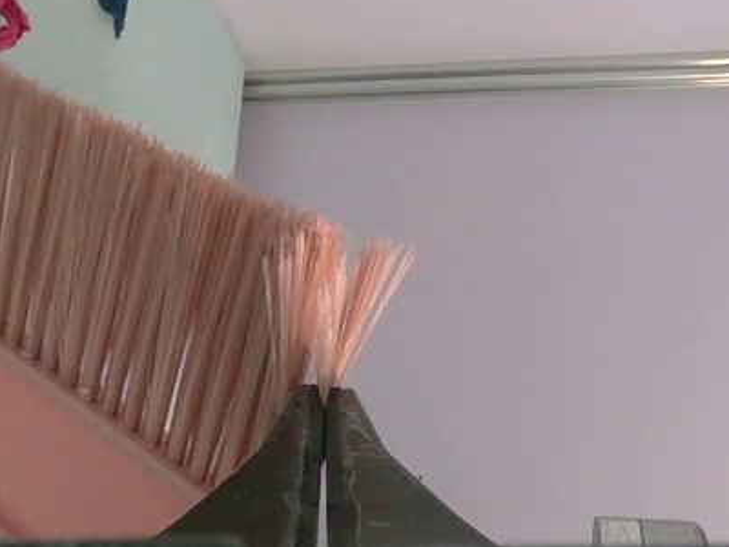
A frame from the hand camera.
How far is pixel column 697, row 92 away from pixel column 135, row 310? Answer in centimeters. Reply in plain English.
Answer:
Straight-line distance, pixel column 697, row 92 to pixel column 135, row 310: 86.9 cm.
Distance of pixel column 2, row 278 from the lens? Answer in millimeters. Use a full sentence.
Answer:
Pixel column 2, row 278 lies at roughly 202 mm from the camera.
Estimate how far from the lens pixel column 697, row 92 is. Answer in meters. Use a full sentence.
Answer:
The camera sees pixel column 697, row 92 at a depth of 0.906 m.
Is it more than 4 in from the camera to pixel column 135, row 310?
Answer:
yep
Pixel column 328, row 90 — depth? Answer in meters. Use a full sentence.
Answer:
From the viewpoint of this photo, pixel column 328, row 90 is 0.961 m away.
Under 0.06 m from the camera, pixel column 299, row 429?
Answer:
nope
